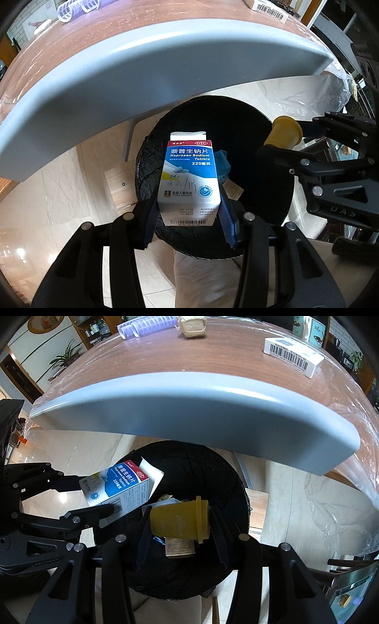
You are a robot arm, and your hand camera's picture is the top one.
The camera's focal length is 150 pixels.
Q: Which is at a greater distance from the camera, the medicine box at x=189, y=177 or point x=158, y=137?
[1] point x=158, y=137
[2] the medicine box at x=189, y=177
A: 1
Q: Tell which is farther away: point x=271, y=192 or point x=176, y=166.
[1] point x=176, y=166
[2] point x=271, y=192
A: 2
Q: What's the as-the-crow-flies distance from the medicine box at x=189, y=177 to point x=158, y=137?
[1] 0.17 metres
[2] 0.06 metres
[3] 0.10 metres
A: 3
